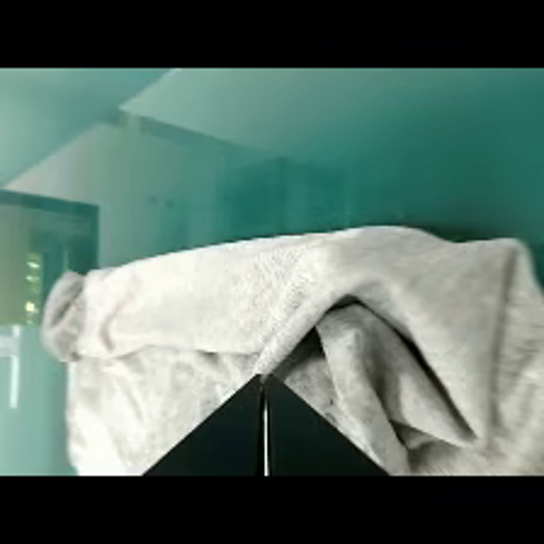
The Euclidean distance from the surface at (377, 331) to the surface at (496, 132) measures 9.9 centimetres.
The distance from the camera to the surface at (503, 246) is 20.3 centimetres.
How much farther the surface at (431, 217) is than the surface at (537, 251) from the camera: 3.5 centimetres.
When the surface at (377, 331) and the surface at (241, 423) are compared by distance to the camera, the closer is the surface at (241, 423).
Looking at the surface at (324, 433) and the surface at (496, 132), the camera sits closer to the surface at (324, 433).
